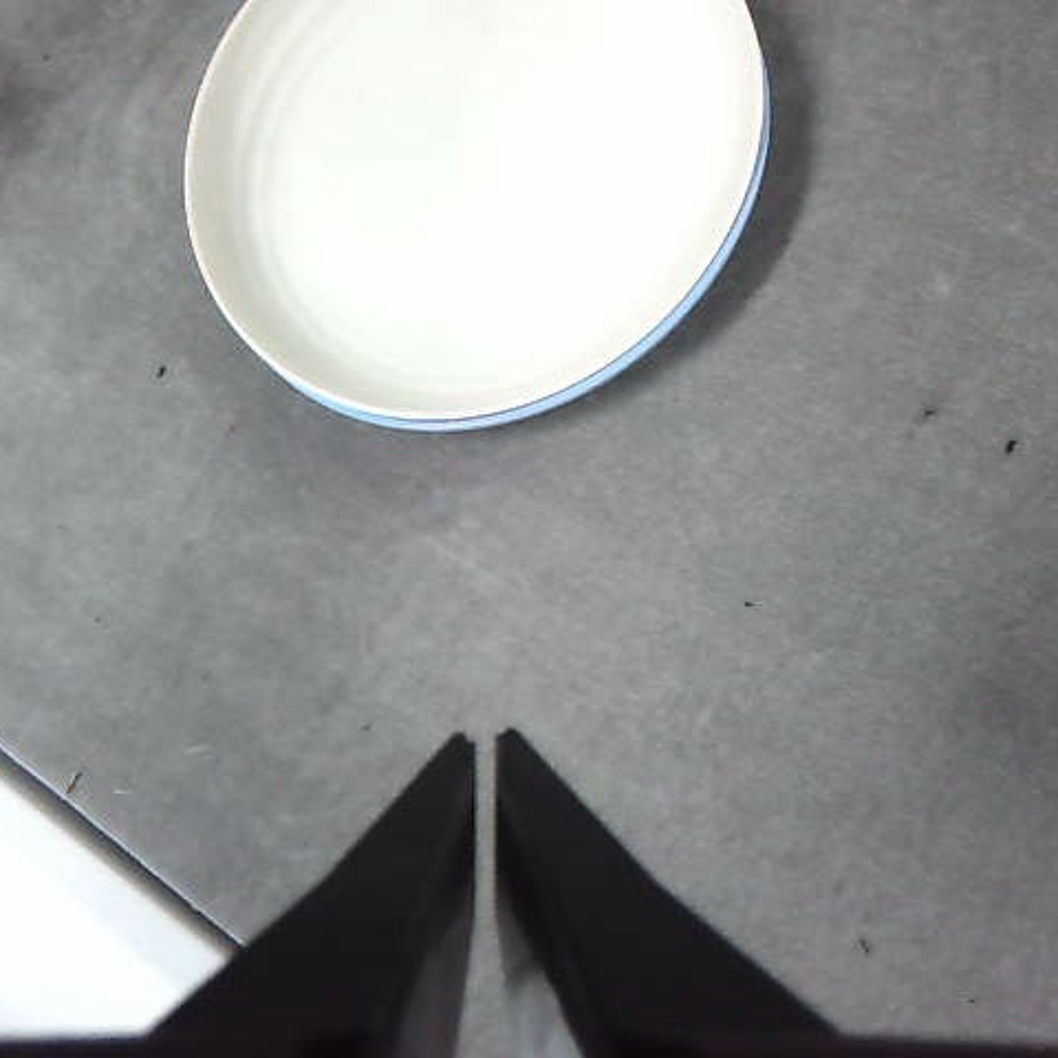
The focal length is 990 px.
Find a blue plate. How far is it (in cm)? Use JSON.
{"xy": [695, 298], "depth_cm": 30.4}
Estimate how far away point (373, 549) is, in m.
0.35
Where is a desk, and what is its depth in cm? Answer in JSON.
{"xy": [904, 660], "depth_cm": 28.5}
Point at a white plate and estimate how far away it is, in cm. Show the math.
Location: (477, 195)
Endpoints: (186, 216), (748, 216)
Span in the image = 748 - 186 = 562 px
Real span: about 19.8 cm
Distance from the camera = focal length * real span / span in the image = 990 * 19.8 / 562 = 34.9 cm
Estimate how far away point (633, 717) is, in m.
0.30
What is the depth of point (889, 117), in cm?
32.6
